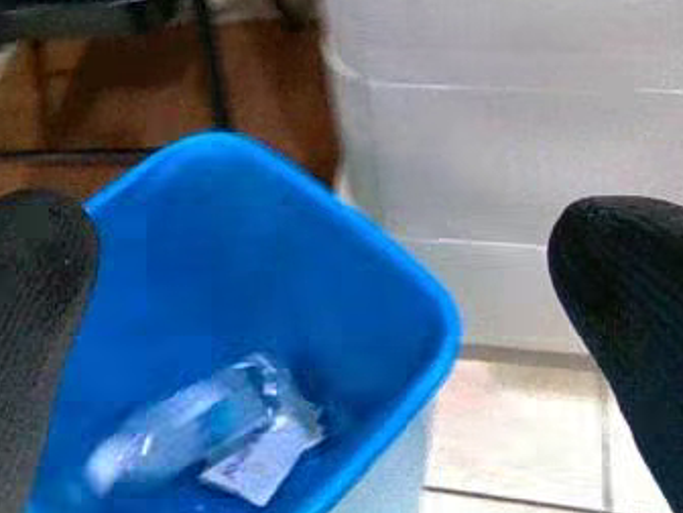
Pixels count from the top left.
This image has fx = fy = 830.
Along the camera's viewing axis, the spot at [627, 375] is 4 inches out.
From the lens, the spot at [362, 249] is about 22 inches away.
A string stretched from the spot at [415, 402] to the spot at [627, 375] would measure 15 inches.
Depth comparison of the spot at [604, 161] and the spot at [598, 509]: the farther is the spot at [598, 509].
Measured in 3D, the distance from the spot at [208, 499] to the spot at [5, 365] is 28 inches.
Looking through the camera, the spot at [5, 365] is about 3 inches away.
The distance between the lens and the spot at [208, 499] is 29 inches.
